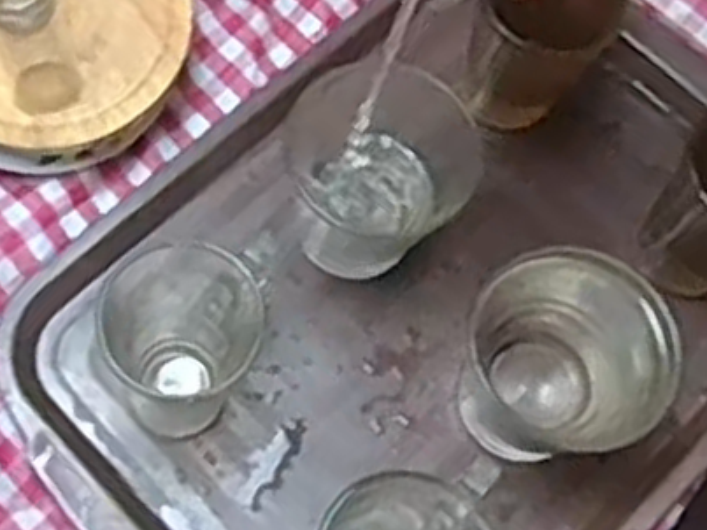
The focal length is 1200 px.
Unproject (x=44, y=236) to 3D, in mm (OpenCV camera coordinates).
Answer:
(-166, -15, 635)

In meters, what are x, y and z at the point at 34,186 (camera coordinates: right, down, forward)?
(-0.173, -0.042, 0.637)

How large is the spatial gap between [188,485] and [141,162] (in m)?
0.180

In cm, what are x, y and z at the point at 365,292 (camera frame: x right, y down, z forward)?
(0.6, 1.4, 65.8)

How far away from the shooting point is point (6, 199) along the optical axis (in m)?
0.634

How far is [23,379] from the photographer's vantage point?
61.0cm

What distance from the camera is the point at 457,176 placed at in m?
0.619

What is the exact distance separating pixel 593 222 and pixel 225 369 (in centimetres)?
22.4

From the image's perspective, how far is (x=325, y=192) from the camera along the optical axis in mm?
626

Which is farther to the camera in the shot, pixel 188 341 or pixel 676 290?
pixel 676 290

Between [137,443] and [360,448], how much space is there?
0.372 feet

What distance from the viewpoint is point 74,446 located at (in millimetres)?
596

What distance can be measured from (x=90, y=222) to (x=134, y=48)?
98mm

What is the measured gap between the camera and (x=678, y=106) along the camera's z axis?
714 millimetres

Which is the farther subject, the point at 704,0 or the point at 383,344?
the point at 704,0

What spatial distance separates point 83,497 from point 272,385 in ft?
0.368

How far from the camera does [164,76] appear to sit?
2.049ft

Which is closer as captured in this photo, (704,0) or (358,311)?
(358,311)

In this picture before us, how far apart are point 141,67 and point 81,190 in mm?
77

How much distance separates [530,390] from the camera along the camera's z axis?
24.58 inches

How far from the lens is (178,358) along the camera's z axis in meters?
0.609
